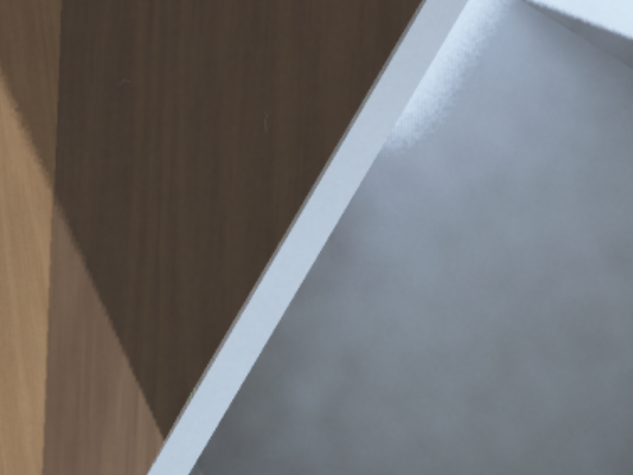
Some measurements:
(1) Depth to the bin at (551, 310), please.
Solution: It's roughly 23.2 centimetres from the lens.
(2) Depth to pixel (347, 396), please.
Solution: It's roughly 23.4 centimetres from the lens.
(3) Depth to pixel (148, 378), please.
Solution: It's roughly 23.7 centimetres from the lens.
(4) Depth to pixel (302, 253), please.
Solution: It's roughly 15.7 centimetres from the lens.
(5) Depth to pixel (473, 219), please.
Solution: It's roughly 23.0 centimetres from the lens.
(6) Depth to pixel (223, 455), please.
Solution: It's roughly 23.5 centimetres from the lens.
